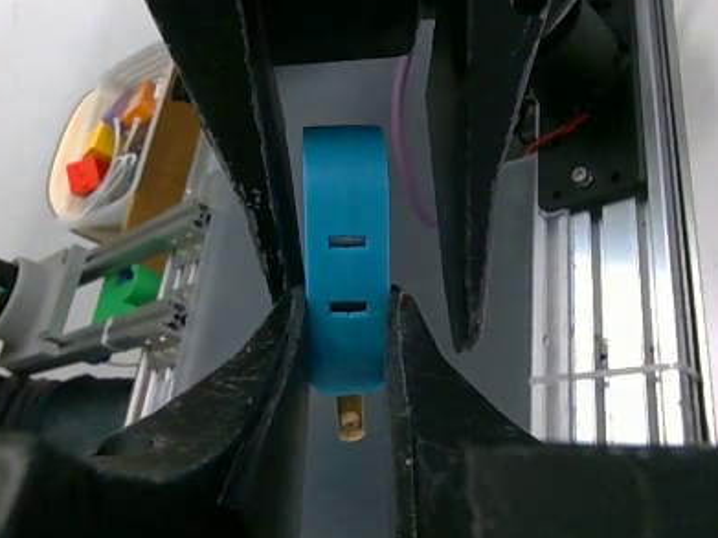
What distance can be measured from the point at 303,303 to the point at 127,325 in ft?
2.367

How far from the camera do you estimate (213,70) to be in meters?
0.131

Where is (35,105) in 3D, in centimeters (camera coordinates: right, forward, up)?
(-76.2, 168.9, 38.6)

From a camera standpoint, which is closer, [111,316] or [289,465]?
[289,465]

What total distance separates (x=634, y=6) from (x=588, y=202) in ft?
0.483

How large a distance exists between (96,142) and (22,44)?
74.3 centimetres

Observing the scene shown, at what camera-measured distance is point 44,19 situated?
188.3cm

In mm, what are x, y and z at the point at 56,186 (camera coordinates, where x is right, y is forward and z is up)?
(-597, 1425, 164)

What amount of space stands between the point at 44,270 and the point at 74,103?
28.29 inches

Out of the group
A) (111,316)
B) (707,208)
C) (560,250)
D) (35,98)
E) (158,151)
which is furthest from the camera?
(35,98)

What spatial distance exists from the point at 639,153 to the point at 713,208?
0.185 ft

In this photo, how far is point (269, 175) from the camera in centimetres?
14.2

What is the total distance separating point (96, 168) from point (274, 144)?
4.258ft

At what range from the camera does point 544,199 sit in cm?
46.7

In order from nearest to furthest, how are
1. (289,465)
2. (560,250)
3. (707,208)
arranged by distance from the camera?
(289,465) < (707,208) < (560,250)

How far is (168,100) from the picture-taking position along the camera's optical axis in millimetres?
1203

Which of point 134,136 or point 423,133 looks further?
point 134,136

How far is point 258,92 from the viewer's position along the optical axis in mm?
135

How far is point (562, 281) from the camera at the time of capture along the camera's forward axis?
1.452 feet

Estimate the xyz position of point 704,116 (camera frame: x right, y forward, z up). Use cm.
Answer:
(20.4, 41.5, 9.0)

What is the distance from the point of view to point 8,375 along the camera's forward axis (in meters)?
1.012

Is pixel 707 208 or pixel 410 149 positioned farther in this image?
pixel 410 149

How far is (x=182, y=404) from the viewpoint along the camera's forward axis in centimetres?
8.9
